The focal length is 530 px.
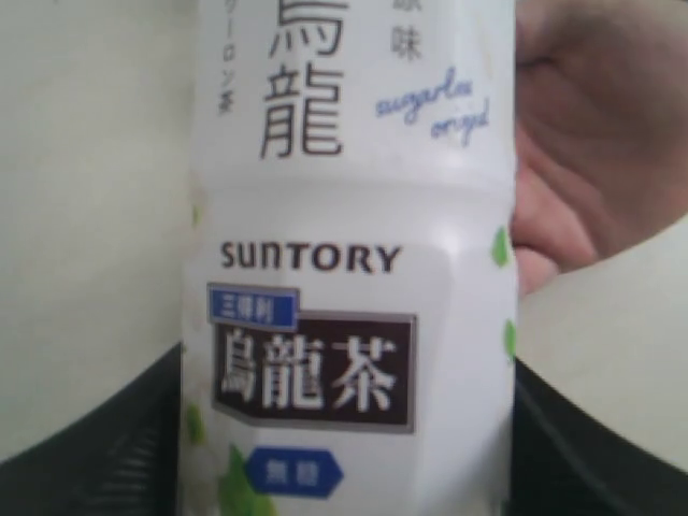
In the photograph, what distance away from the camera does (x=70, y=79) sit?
24.3cm

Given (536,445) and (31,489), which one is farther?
(536,445)

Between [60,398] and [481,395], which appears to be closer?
[481,395]

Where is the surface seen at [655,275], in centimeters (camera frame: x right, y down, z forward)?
(16.6, 2.2, 28.3)

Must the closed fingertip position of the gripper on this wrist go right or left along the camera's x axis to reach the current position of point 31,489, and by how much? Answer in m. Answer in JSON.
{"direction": "left", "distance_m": 0.037}

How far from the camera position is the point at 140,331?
231mm

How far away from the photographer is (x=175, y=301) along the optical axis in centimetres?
23.6

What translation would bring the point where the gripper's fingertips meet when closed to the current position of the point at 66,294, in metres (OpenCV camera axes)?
(-0.119, -0.006, 0.108)

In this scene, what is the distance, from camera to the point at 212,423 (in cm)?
7.7

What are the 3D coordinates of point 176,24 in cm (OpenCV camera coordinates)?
(-7.9, -10.0, 25.6)

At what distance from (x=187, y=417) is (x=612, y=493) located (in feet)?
0.20

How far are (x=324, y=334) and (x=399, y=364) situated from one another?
0.01 m

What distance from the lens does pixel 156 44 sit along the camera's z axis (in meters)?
0.25

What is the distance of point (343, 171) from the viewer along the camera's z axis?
2.81 inches

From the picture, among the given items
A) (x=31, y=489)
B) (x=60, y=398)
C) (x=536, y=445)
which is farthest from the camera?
(x=60, y=398)

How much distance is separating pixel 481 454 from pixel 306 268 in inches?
1.52

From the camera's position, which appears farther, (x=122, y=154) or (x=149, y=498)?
(x=122, y=154)

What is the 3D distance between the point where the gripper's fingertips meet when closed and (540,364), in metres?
0.18

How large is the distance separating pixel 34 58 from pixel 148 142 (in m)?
0.06

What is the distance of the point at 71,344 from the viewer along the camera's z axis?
225mm

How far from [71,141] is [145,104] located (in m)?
0.04

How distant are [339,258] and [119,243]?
0.19 meters

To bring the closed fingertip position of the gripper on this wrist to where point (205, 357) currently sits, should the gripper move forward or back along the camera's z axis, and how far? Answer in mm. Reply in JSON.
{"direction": "back", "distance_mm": 41}

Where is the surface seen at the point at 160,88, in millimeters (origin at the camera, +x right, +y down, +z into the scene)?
(-85, -68, 250)

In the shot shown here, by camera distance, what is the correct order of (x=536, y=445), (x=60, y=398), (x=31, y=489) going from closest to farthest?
(x=31, y=489) < (x=536, y=445) < (x=60, y=398)

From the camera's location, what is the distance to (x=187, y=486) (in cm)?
8.3

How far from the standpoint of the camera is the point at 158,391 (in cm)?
8.9
